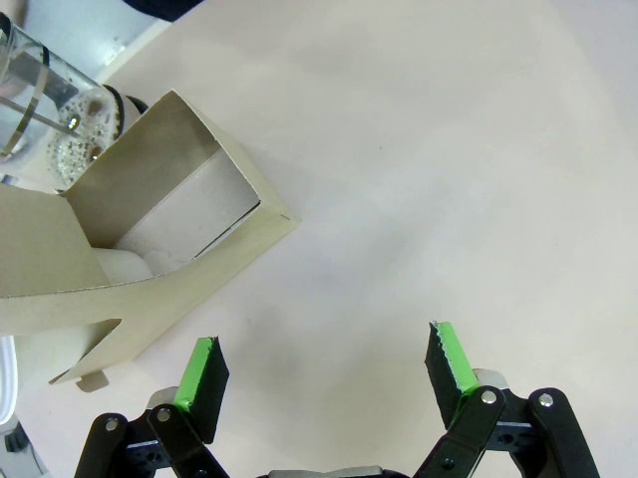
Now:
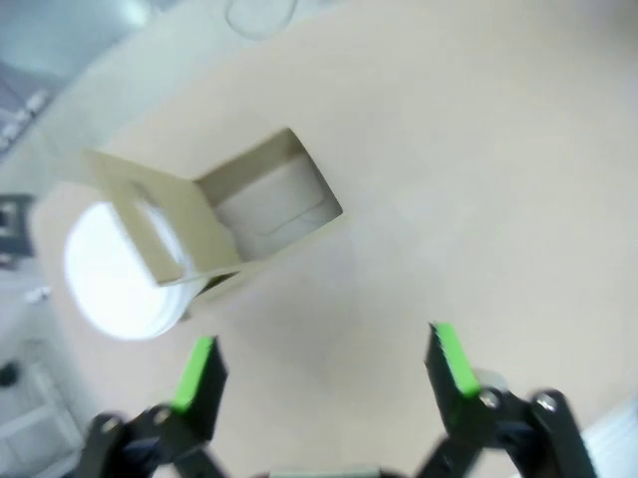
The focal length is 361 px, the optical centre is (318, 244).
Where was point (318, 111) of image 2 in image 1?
[245, 84]
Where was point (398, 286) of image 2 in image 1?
[387, 312]
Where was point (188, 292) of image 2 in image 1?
[9, 356]
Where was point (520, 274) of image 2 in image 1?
[563, 267]
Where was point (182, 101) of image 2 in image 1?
hidden
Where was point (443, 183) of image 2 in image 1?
[432, 152]
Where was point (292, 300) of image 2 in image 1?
[237, 349]
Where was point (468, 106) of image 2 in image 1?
[448, 46]
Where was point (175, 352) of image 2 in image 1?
hidden
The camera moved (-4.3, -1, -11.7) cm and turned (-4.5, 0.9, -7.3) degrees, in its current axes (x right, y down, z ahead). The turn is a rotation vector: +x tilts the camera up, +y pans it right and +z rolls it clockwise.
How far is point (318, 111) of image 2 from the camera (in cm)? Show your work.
Match in image 1: (245, 84)
Lens distortion: too large to triangulate
Estimated depth ≈ 36.3 cm
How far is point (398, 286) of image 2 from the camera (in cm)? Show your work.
Match in image 1: (387, 312)
Lens distortion: small
With the camera's turn undone = (387, 312) rotated by (4.5, -0.9, 7.3) degrees = (373, 291)
Disparity in x = 373 − 398 = -25 px
Pixels from centre = 373 − 318 = 55 px
Depth = (focal length × move right − pixels from centre × move ahead) / disparity = (361 × (-4.3) − 55 × (-11.7)) / (-25) = (-1552.3 − (-643.5)) / (-25) = -908.8 / (-25) = 36.4 cm
